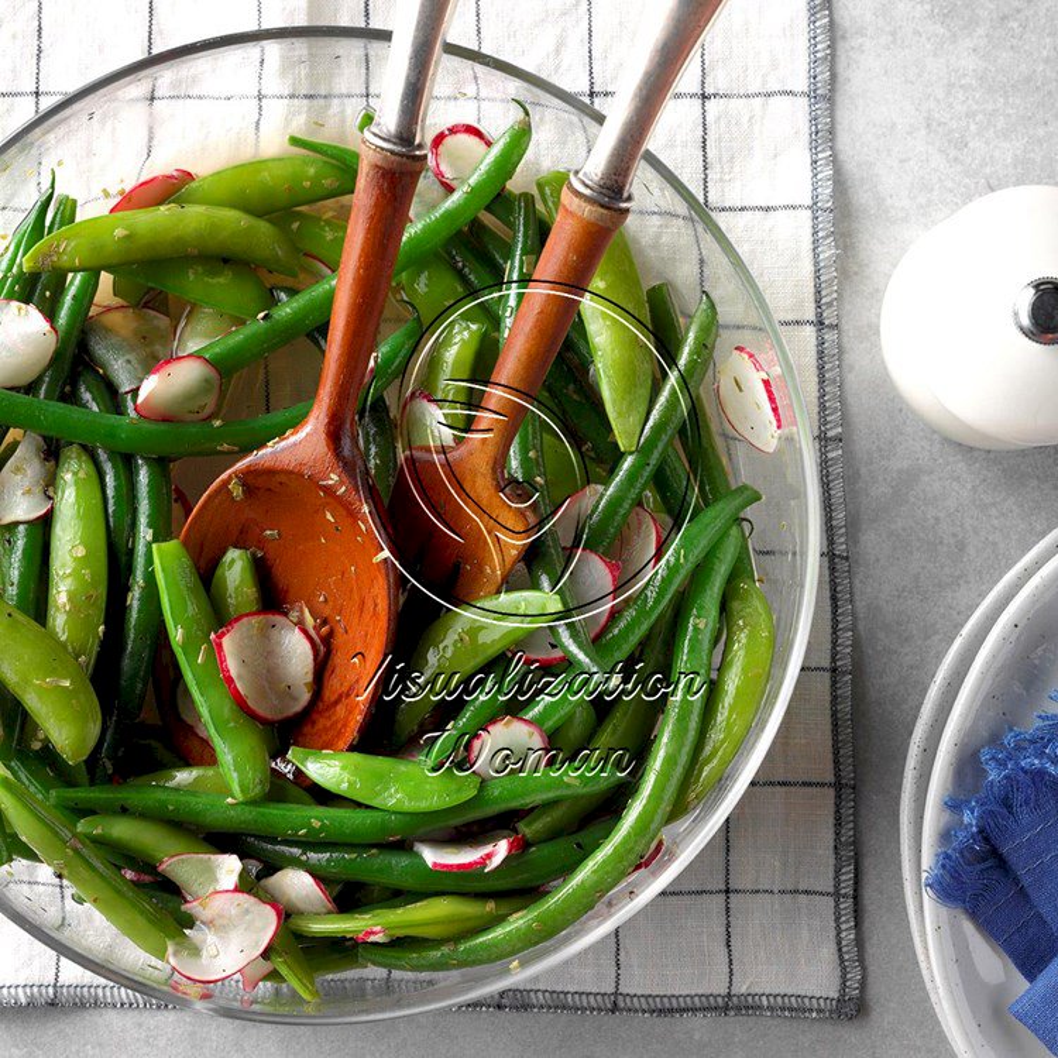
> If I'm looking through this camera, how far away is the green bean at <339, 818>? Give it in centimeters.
44 cm
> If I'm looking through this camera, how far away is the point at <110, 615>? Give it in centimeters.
45 cm
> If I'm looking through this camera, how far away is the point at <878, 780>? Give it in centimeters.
50 cm
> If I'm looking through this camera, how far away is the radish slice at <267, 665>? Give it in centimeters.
44 cm
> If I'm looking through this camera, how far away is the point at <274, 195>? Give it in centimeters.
46 cm
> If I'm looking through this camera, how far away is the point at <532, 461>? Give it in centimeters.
44 cm
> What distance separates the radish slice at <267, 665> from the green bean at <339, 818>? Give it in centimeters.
4 cm
